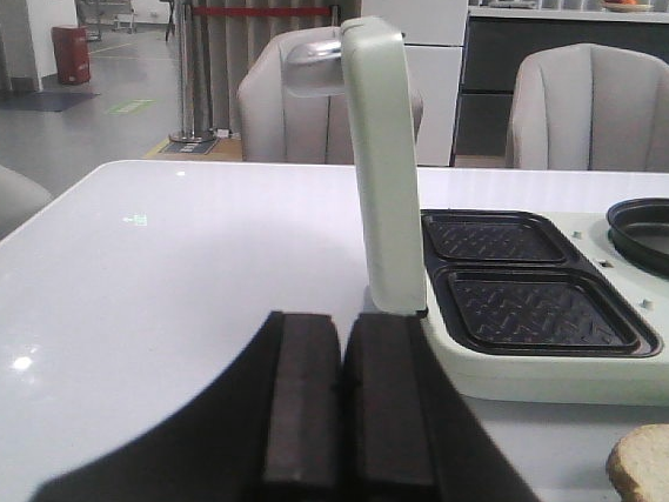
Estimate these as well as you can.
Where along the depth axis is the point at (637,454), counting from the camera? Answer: That's 12.3 in.
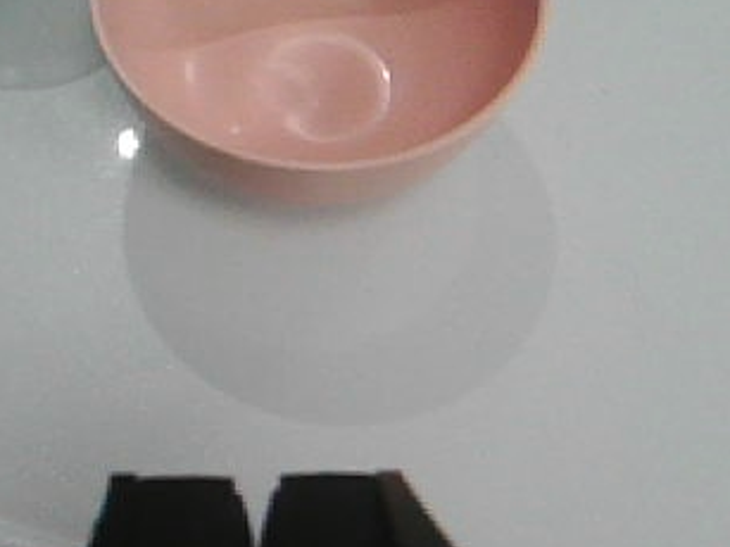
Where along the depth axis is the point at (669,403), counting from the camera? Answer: That's 14.1 in.
